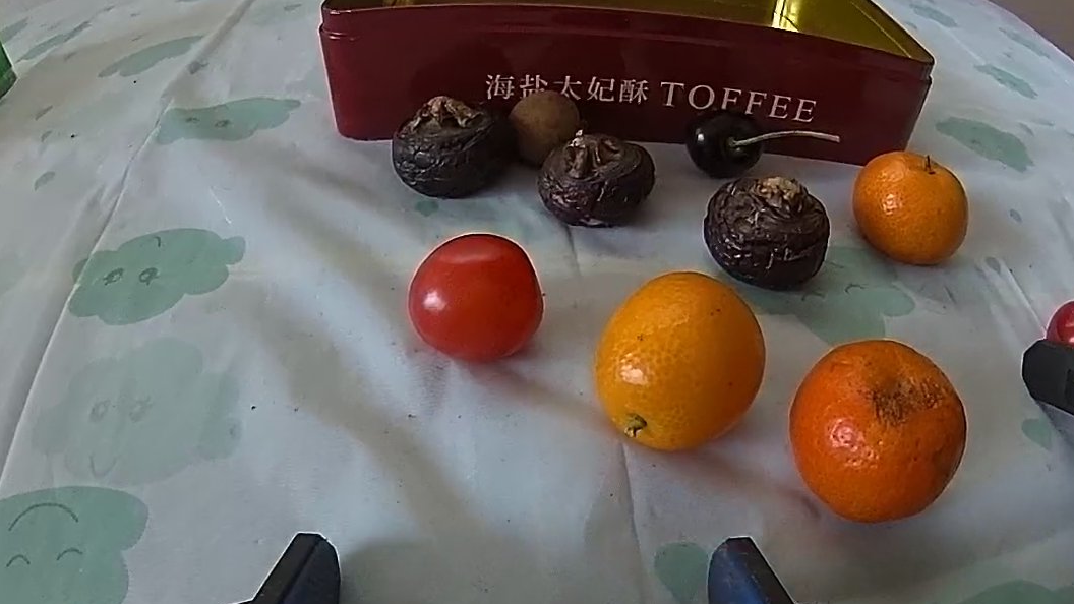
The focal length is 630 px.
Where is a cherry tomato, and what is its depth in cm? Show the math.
Pixel: (476, 298)
Edge pixels: (411, 323), (537, 277)
Apparent size = √((537 - 411)² + (323 - 277)²) = 134 px
Real size ≈ 3.1 cm
Depth = focal length × real size / apparent size = 630 × 3.1 / 134 = 14.6 cm
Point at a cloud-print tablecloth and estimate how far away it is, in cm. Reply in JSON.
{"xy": [113, 403], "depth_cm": 14.5}
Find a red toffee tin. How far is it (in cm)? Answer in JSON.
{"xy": [418, 98], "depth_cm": 19.8}
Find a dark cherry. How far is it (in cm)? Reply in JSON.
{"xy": [723, 145], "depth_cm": 19.1}
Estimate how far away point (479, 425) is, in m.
0.143
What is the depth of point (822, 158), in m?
0.218
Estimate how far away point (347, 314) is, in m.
0.162
